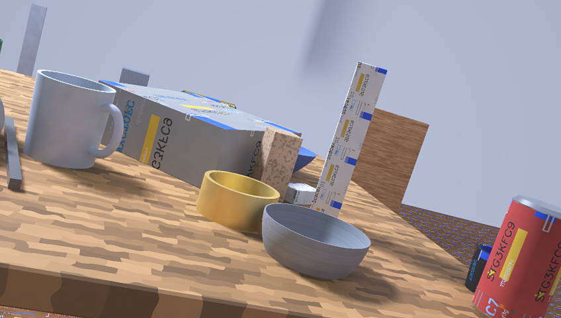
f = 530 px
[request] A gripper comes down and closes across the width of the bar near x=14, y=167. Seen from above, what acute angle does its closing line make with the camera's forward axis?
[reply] 62°.
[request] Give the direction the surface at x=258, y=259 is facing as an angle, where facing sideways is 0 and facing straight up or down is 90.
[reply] 90°.
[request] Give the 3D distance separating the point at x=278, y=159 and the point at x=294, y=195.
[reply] 6.6 cm.
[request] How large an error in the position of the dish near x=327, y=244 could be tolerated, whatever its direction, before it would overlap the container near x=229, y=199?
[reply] 0.8 cm.
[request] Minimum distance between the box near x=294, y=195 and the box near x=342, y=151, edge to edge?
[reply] 1.8 cm.
